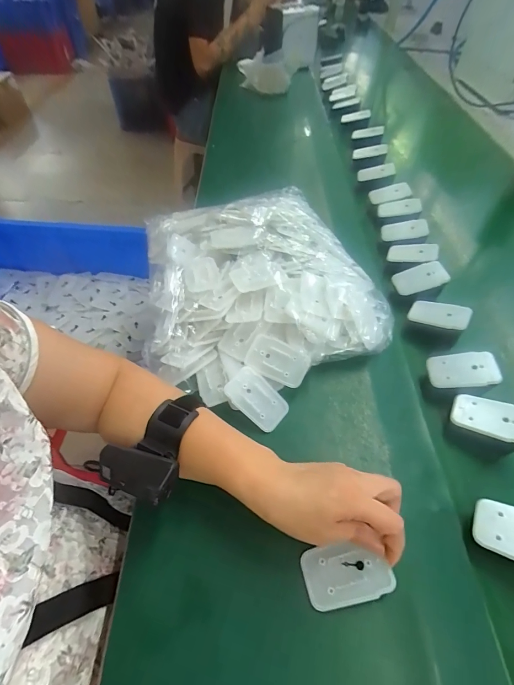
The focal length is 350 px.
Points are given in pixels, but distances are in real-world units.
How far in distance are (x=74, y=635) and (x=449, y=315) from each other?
0.494 metres

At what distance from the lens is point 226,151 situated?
110.9 centimetres

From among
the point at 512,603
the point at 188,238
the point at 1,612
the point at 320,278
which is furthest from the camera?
the point at 188,238

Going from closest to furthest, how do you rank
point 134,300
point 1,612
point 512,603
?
1. point 1,612
2. point 512,603
3. point 134,300

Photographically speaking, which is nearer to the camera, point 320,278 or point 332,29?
point 320,278

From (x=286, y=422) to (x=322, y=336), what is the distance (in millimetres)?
104

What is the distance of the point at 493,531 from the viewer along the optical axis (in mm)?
291

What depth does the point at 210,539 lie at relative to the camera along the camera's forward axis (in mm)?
308

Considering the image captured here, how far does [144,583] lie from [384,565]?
0.657 feet

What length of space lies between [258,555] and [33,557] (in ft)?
0.561

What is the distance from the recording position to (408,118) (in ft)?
2.944

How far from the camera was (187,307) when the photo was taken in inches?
16.75

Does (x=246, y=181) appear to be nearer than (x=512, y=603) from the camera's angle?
No

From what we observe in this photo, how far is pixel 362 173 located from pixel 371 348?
0.413 metres

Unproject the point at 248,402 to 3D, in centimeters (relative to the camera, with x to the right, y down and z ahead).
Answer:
(-0.9, 6.4, 36.9)

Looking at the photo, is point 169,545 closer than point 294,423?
Yes

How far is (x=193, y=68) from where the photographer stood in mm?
1005

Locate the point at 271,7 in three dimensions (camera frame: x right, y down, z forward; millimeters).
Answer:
(34, -817, 843)

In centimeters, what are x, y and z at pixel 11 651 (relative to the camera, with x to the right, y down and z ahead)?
(-14.3, 18.0, 20.2)

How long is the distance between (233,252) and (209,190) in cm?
88.5

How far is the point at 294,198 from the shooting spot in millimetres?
558

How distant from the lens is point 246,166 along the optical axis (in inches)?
42.44

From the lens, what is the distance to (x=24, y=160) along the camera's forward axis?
1933 mm
